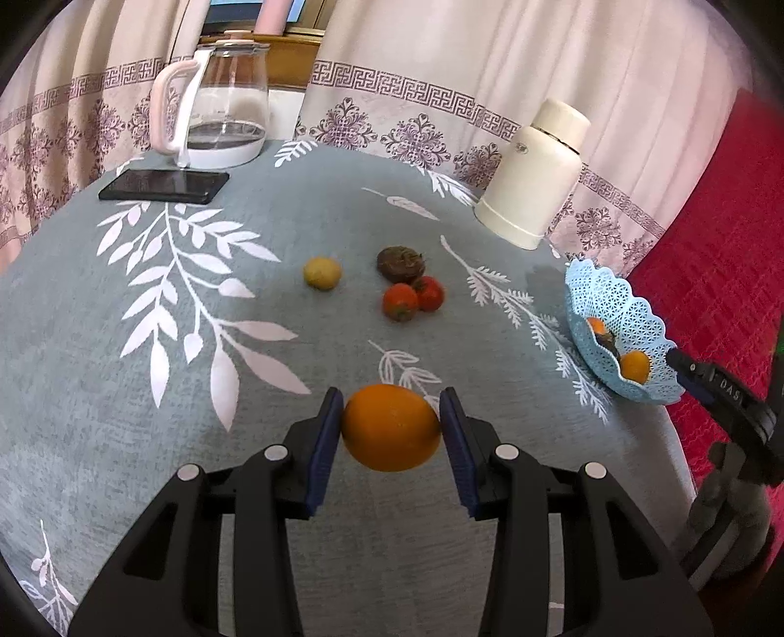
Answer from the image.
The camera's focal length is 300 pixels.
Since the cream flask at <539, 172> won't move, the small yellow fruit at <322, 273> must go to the right in the image to meet it.
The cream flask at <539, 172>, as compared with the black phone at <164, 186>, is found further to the right in the image.
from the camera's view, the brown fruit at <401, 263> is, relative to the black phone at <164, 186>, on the right.
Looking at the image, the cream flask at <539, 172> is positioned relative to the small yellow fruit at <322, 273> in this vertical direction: up.
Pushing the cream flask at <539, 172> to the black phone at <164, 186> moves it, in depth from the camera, closer
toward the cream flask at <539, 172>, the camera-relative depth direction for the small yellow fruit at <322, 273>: farther
